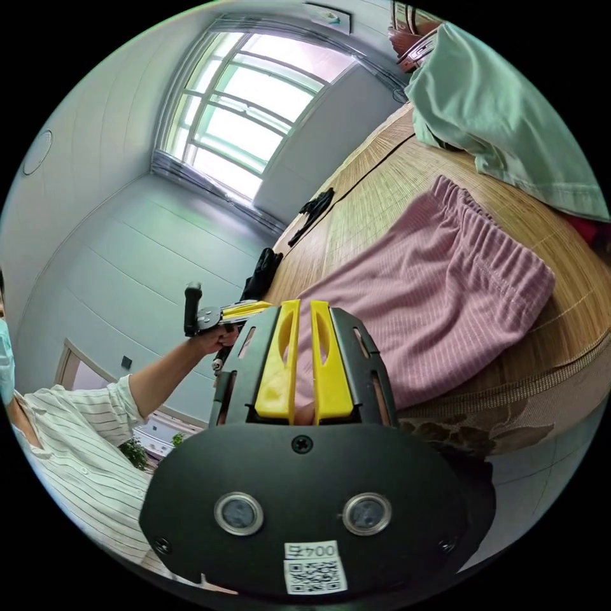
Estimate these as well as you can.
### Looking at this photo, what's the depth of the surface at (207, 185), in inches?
About 81.6 inches

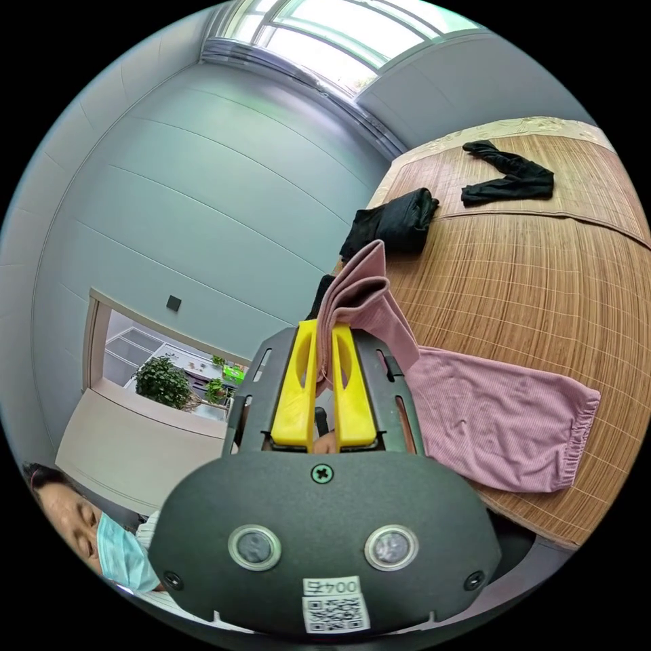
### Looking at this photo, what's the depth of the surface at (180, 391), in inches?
About 76.0 inches

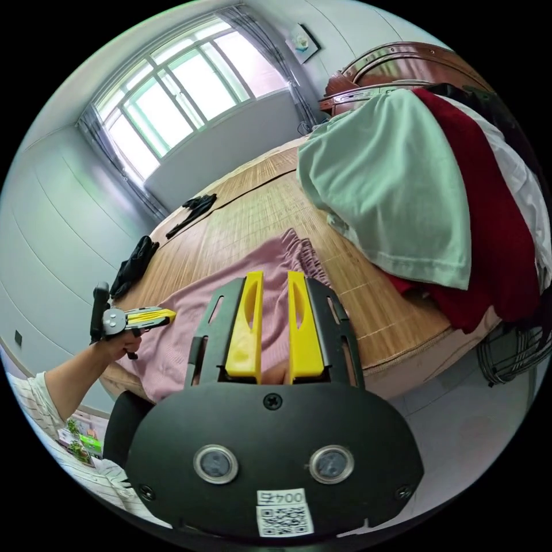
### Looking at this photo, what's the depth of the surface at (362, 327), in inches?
About 6.9 inches

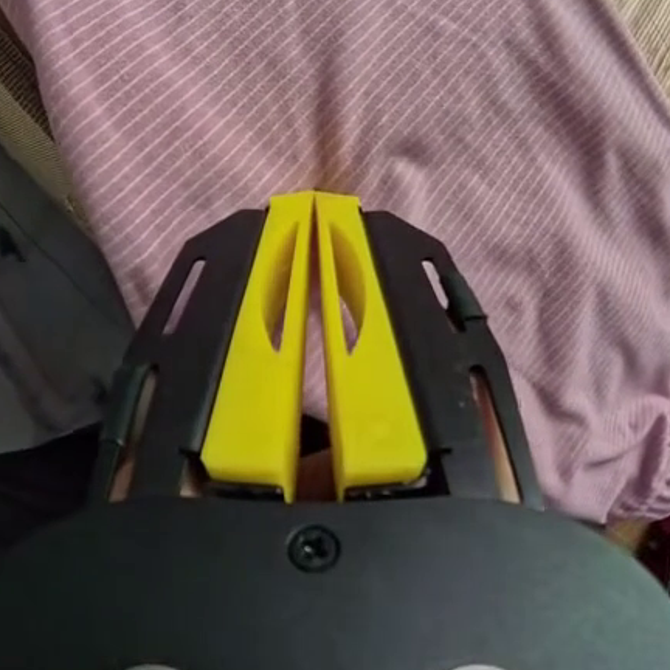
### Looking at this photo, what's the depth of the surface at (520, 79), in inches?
About 6.3 inches

